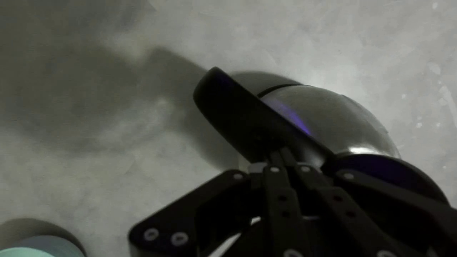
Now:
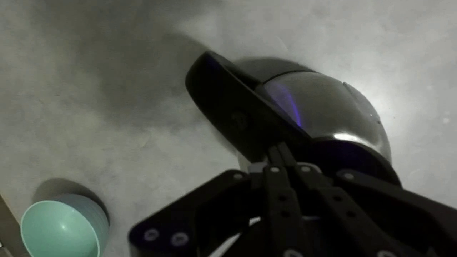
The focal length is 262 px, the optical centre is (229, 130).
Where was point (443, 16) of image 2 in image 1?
[412, 32]
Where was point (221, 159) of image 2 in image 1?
hidden
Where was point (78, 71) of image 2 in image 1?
[44, 93]
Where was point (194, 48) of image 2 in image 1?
[182, 64]
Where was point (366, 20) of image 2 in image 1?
[347, 36]
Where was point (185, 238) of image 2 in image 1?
on the gripper
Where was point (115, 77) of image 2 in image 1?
[91, 98]
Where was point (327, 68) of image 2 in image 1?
[314, 81]
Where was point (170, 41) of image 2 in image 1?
[154, 58]
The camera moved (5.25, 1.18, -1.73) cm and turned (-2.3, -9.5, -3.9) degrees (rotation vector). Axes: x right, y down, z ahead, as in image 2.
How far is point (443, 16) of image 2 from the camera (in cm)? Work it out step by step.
Match in image 1: (412, 32)
Lens distortion: small
With the camera's turn undone = (412, 32) rotated by (2.3, 9.5, 3.9) degrees = (498, 20)
Parallax in x = 498 - 443 = 55 px
Pixels from centre = 498 - 229 = 269 px
Depth = (focal length * move right - pixels from centre * move ahead) / parallax = (262 * 5.25 - 269 * (-1.73)) / 55 = (1375.5 - (-465.37)) / 55 = 1840.87 / 55 = 33.5 cm
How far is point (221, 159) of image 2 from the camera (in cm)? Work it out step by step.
Match in image 1: hidden, so can't triangulate
Depth ≈ 43.0 cm
